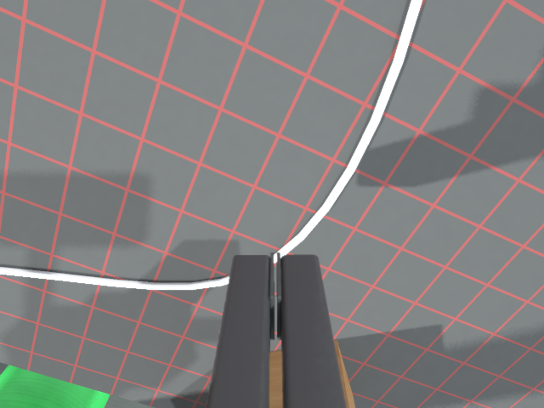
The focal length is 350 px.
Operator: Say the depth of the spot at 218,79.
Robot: 15.6 cm
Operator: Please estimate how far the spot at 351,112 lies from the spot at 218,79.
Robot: 6.2 cm
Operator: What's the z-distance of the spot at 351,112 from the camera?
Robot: 16.1 cm
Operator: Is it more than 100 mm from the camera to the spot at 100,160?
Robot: Yes
